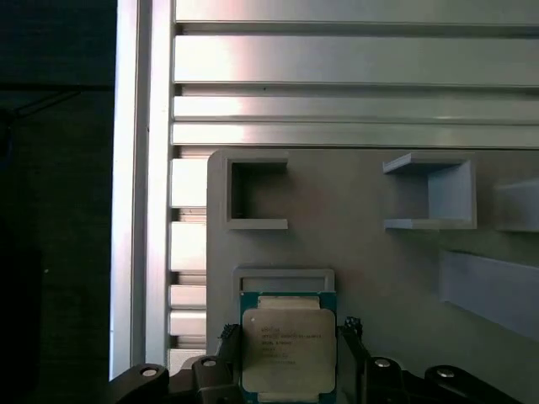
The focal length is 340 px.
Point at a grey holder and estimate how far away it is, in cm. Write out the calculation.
Pixel: (448, 172)
Edges: (429, 151), (430, 229)
Apparent size = sqrt((430 - 429)^2 + (229 - 151)^2) = 78 px
Actual size: about 3.8 cm
Depth = focal length * actual size / apparent size = 340 * 3.8 / 78 = 16.6 cm
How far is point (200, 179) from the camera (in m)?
0.211
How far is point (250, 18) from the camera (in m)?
0.213
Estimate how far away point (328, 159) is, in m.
0.205
